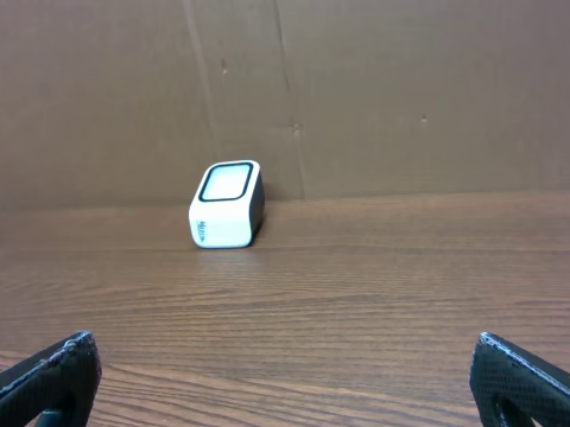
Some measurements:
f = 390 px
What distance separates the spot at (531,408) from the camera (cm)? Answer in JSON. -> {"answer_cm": 7.3}
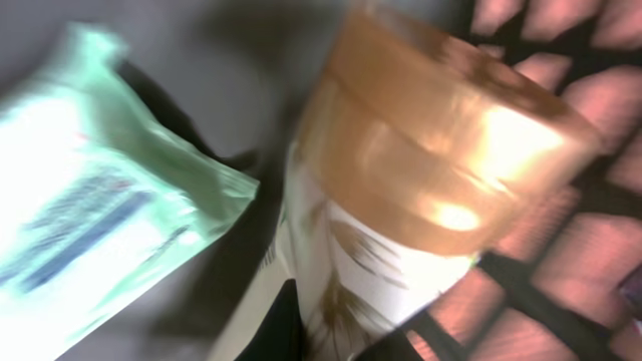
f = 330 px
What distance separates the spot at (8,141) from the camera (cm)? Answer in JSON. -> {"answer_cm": 10.1}
